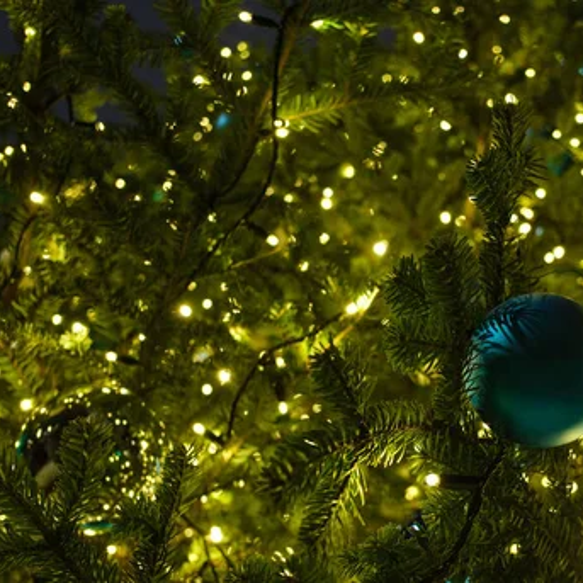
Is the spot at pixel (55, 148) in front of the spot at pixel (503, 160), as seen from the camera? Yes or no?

no

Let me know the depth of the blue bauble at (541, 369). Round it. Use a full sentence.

The z-distance from the camera to the blue bauble at (541, 369) is 67 centimetres.

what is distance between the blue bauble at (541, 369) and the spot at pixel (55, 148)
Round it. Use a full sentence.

Measured in 3D, the distance from the blue bauble at (541, 369) to the spot at pixel (55, 148) is 55 centimetres.

